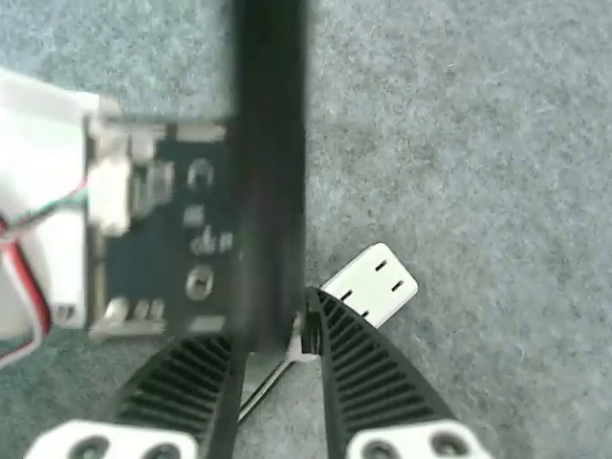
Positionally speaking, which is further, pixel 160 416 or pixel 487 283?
pixel 487 283

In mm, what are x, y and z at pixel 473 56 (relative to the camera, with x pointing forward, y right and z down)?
(247, 91, -99)

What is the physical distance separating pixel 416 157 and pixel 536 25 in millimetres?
114

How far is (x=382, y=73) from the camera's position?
238 mm

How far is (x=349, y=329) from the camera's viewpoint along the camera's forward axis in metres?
0.11

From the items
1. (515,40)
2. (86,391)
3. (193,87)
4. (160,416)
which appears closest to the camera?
(160,416)

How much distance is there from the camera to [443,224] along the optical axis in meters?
0.23

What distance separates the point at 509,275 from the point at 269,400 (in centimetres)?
13.9

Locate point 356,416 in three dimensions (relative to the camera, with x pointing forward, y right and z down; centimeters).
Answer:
(8.3, 0.8, 3.6)

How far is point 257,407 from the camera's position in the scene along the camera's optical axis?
0.20m

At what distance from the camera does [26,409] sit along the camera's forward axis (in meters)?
0.19

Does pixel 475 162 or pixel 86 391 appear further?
pixel 475 162

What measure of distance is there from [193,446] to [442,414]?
0.04m

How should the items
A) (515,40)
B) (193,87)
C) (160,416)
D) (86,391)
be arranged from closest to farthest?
(160,416)
(86,391)
(193,87)
(515,40)

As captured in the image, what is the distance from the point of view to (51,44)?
21.9cm

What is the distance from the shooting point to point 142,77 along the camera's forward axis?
0.729 feet

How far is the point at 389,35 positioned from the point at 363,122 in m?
0.05

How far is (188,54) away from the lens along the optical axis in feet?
0.74

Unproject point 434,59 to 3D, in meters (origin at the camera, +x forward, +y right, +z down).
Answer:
(0.244, 0.067, -0.096)

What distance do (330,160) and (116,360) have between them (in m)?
0.14

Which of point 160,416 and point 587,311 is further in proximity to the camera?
point 587,311

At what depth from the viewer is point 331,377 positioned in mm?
94

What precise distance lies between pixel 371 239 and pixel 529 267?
0.09 meters
